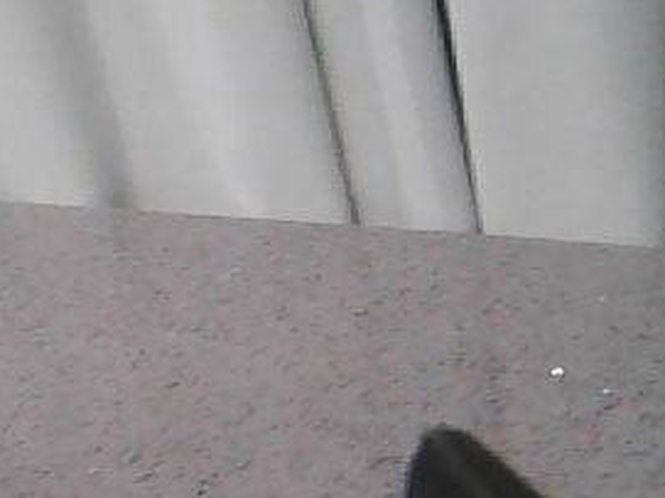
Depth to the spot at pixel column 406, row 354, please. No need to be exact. I'd say 58 cm.
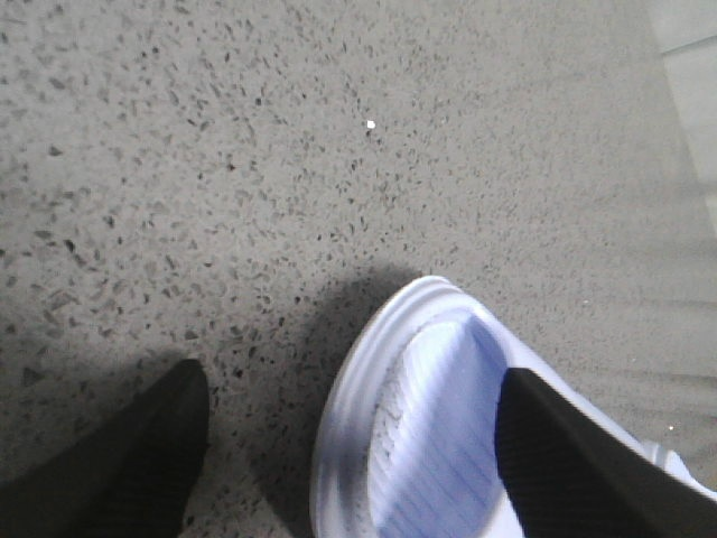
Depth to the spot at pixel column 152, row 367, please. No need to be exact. I'd say 12 cm.
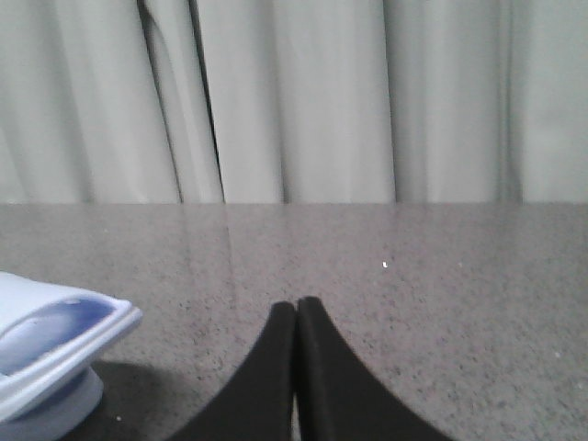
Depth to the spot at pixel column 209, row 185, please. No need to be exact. I'd say 70 cm.
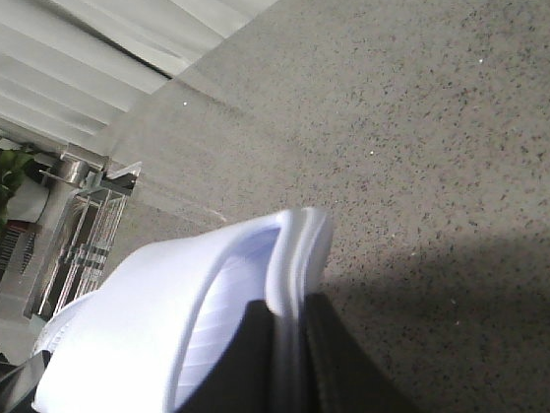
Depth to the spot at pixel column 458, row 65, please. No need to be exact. I'd say 33 cm.
